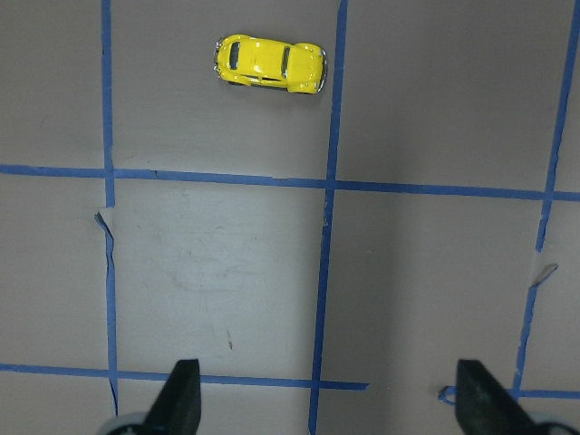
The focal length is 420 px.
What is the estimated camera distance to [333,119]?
445 mm

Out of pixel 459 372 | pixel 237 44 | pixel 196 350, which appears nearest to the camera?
pixel 459 372

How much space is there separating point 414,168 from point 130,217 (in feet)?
1.036

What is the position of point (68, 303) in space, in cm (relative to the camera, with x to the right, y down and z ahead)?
(-25.8, 9.9, 47.9)

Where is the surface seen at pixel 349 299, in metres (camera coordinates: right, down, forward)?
(0.063, 0.095, 0.480)

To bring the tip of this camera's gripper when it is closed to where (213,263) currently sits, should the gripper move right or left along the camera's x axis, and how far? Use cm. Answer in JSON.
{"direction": "left", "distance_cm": 10.3}

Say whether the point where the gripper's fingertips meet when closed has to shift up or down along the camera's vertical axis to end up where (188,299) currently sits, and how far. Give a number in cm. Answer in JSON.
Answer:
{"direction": "down", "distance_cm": 3.6}

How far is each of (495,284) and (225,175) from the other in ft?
1.080

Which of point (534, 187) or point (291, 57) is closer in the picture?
point (291, 57)

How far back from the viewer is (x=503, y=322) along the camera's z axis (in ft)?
1.599

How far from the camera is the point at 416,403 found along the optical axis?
1.657 feet

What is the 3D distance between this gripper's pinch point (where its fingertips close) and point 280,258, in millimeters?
312

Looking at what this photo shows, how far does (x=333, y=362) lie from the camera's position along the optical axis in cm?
49.4

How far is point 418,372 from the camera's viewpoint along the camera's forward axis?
49.8 cm

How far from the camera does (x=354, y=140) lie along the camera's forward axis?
44.9cm

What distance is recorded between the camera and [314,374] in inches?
19.57

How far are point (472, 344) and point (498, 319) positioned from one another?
0.139 ft

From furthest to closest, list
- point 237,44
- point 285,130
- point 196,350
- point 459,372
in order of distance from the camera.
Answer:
point 196,350
point 285,130
point 237,44
point 459,372

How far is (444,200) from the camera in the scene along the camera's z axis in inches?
18.15

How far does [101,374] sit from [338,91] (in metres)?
0.425

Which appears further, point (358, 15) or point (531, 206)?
point (531, 206)

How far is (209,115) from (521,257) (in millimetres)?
380

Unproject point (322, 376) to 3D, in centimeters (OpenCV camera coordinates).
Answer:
(3.3, 19.0, 49.7)

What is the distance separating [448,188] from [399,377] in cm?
23.0

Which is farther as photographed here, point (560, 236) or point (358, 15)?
point (560, 236)

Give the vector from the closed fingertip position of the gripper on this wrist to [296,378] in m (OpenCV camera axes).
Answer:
(-0.009, 0.134, 0.337)

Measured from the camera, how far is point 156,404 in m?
0.116
